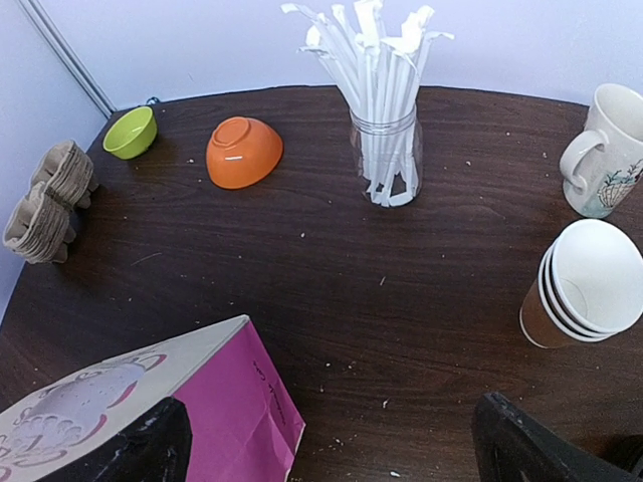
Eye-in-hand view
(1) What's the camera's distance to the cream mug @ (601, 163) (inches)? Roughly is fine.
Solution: ~10 in
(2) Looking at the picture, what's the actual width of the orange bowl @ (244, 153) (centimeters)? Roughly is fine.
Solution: ~11 cm
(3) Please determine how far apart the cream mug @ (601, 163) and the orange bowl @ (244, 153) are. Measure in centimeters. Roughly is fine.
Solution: ~42 cm
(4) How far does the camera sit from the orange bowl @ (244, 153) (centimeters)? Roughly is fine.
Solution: ~43 cm
